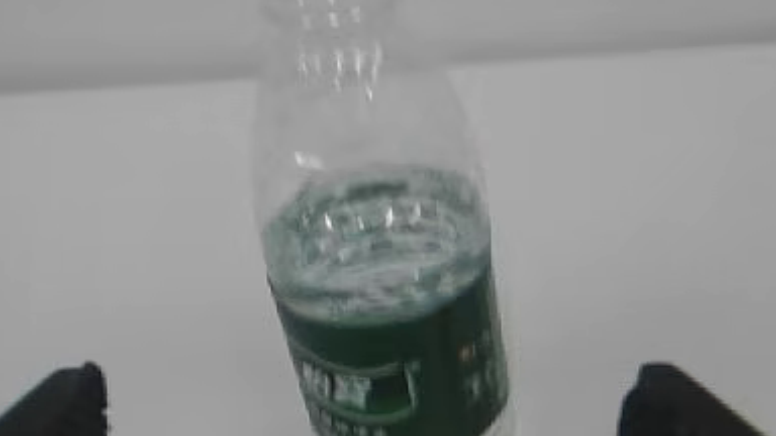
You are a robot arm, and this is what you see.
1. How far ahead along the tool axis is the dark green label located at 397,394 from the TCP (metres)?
0.107
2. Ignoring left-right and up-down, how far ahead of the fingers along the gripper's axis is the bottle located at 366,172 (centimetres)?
11.5
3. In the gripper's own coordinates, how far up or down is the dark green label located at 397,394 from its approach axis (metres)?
0.076 down
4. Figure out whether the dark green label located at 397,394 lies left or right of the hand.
right
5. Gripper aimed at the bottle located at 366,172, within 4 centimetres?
yes
